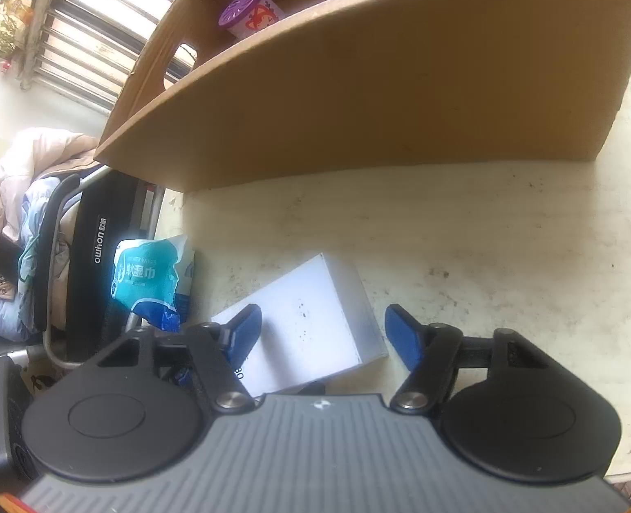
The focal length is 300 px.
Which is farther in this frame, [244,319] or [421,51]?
[244,319]

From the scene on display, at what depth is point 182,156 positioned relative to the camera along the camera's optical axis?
21.9cm

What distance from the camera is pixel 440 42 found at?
0.077m

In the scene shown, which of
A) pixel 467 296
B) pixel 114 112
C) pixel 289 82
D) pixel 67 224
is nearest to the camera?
pixel 289 82

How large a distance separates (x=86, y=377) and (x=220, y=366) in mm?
36

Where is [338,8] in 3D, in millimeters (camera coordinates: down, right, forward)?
(-78, 7, 73)

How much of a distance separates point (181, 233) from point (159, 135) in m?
0.156

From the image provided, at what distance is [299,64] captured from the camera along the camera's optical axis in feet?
0.341

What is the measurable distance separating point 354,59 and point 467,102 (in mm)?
51

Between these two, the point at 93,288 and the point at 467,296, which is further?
the point at 93,288

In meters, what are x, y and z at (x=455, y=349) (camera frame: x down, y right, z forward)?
(0.028, 0.041, 0.081)

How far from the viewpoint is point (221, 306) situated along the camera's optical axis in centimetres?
26.0

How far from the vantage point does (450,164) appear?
0.541 ft

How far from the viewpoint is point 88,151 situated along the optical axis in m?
0.634

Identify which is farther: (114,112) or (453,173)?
(114,112)

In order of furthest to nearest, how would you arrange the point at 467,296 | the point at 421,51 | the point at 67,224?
1. the point at 67,224
2. the point at 467,296
3. the point at 421,51

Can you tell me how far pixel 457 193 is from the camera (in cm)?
16.1

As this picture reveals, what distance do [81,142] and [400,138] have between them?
2.811 ft

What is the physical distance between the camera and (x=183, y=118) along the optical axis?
15.6 centimetres

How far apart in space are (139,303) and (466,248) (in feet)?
0.858

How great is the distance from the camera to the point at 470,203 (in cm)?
15.5

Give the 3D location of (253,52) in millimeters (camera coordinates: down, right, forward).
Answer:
(-78, -24, 99)

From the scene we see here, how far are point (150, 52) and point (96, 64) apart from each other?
119.3 centimetres
